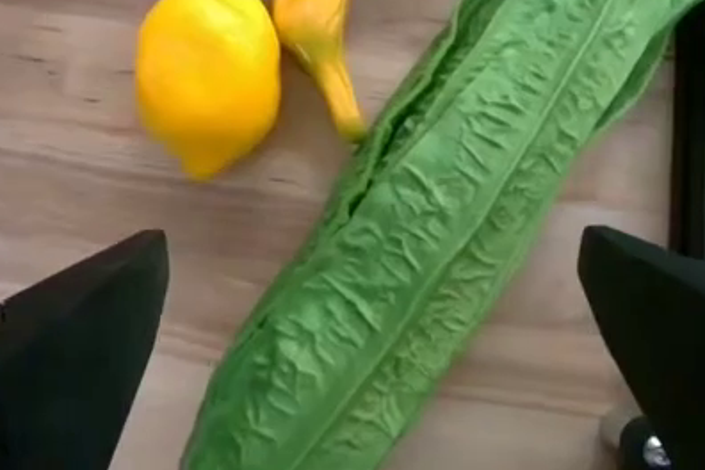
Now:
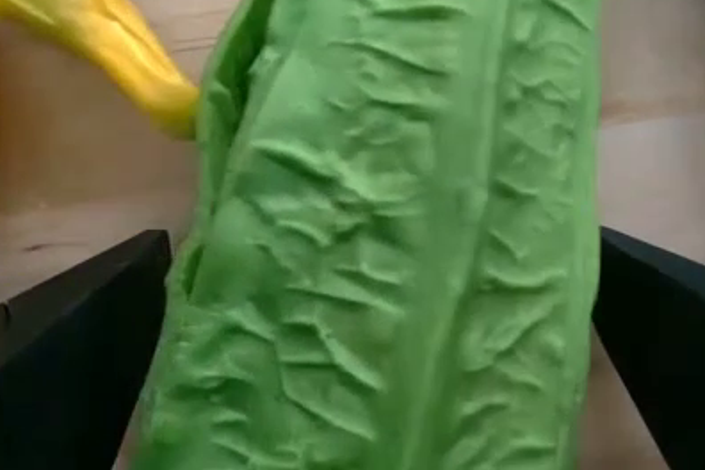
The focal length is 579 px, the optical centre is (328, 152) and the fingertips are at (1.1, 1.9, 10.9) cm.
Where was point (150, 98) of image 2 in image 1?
[342, 120]
